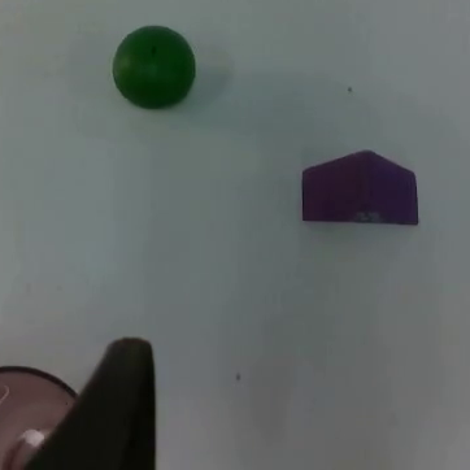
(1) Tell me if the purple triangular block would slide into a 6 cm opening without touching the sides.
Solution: yes
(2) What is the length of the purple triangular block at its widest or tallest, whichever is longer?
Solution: 5.8 cm
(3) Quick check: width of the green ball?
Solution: 4.4 cm
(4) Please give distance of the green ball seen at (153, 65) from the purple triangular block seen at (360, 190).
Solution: 12.3 cm
